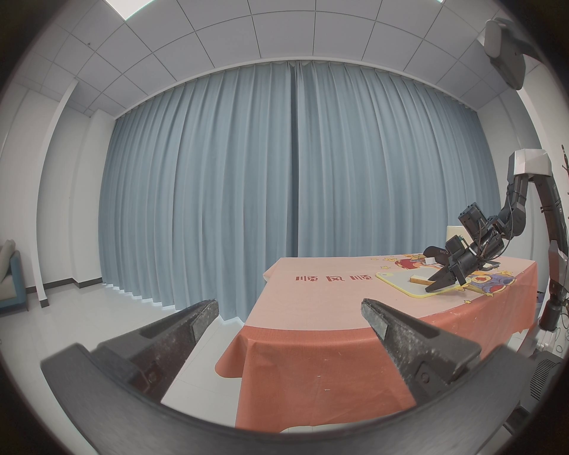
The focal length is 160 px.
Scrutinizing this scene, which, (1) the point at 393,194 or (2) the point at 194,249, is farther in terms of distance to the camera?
(2) the point at 194,249

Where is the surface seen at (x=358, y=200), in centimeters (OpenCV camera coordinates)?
(63.0, -21.8, 121.4)

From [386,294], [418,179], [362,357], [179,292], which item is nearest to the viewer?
[362,357]

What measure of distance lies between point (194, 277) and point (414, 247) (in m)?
2.138

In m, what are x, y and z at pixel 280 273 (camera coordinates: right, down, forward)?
(-0.011, 0.156, 0.496)

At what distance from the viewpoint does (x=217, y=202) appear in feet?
4.303

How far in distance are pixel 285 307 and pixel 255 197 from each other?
1114 mm

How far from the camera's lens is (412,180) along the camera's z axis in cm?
117.7

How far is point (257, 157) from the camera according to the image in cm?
128.6

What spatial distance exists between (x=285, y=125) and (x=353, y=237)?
115.7cm

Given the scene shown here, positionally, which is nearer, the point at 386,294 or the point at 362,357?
the point at 362,357

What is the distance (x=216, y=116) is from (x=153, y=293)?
6.895ft

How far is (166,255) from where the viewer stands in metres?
1.349

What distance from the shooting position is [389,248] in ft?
3.859

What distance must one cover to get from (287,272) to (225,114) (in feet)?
5.427

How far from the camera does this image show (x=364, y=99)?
121.6 centimetres

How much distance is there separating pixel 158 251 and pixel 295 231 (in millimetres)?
1449

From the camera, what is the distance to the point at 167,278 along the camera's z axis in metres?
1.357

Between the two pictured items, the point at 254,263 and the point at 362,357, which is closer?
the point at 362,357

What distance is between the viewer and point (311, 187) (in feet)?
4.110

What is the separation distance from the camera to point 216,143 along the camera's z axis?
132.5 centimetres

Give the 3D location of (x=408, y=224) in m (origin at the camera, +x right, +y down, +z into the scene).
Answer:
(1.132, -0.020, 1.169)

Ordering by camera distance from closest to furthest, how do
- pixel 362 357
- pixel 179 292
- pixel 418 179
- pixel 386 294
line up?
pixel 362 357 < pixel 386 294 < pixel 418 179 < pixel 179 292
